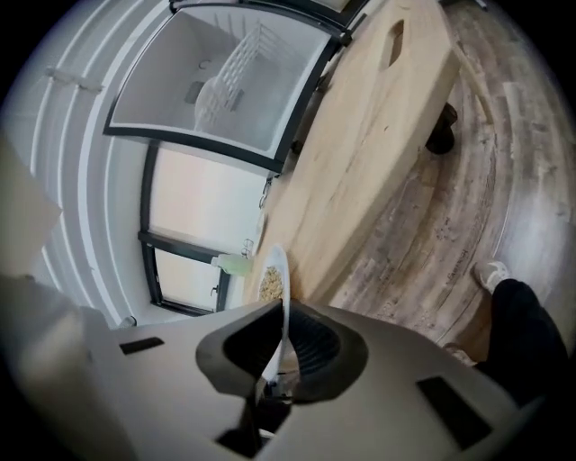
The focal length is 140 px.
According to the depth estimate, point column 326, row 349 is 61 millimetres from the camera.
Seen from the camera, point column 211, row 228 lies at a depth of 1052 millimetres.
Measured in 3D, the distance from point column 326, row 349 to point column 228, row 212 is 1112 millimetres.
